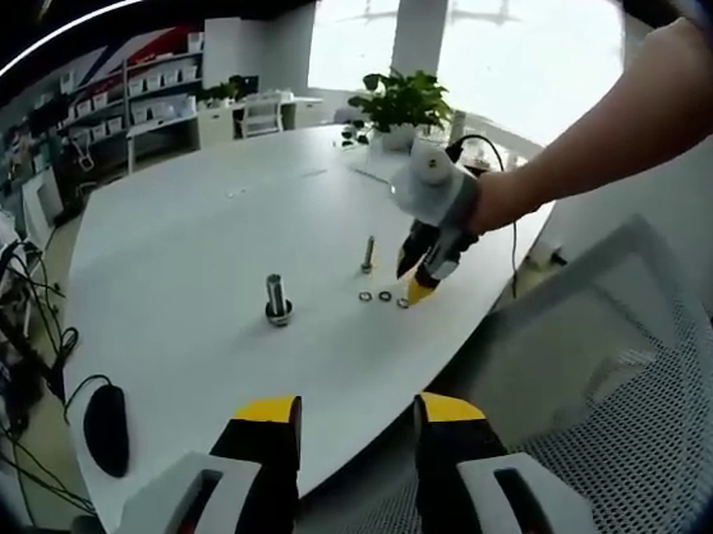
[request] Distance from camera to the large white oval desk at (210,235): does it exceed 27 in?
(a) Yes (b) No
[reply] b
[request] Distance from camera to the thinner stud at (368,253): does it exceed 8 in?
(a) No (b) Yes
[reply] b
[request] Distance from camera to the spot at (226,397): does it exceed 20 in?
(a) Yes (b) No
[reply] b
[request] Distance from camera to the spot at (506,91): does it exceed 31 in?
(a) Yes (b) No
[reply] a
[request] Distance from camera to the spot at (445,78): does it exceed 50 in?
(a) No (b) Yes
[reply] b
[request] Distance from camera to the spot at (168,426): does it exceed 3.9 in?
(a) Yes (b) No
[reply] a
